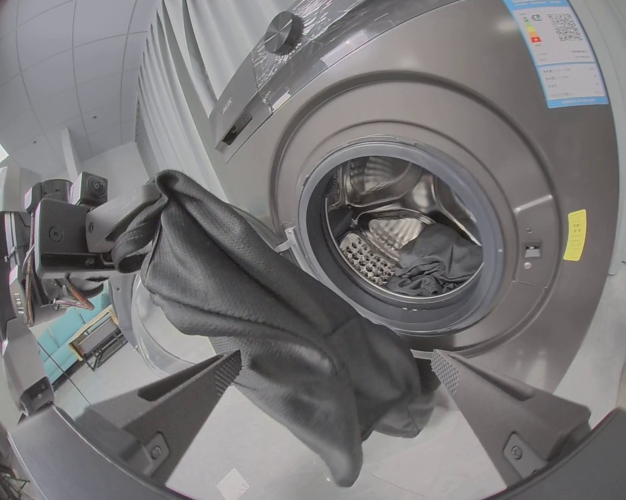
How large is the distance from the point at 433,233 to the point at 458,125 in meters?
0.296

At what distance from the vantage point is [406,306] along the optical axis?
1.255ft

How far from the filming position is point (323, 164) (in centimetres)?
27.1

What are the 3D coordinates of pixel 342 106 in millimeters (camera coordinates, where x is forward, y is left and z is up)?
(215, -33, 175)

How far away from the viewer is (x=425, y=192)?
1.476ft

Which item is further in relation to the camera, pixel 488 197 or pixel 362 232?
pixel 362 232

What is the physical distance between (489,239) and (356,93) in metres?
0.221

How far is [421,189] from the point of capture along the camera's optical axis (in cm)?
45.3

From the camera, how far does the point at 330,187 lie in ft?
1.164

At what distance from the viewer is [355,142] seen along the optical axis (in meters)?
0.225

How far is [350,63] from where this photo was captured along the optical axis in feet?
0.555

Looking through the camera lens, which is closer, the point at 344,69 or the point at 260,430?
the point at 344,69

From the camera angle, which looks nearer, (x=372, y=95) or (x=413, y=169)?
(x=372, y=95)

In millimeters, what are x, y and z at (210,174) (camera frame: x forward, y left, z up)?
(1294, 716, 515)

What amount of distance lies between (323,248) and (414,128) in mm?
278

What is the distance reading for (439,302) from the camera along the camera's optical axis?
0.327 m

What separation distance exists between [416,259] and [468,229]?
17.7 centimetres
